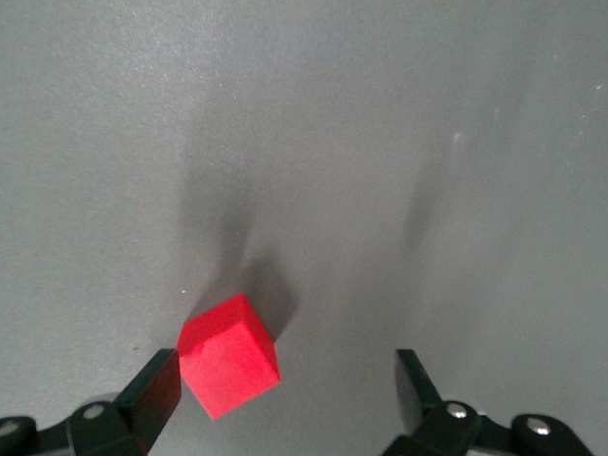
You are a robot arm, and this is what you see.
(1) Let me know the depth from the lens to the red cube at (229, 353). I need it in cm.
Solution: 15.6
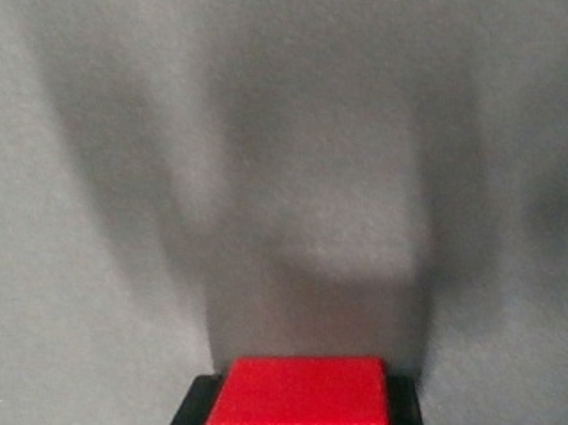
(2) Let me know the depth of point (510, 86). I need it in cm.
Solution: 13.3
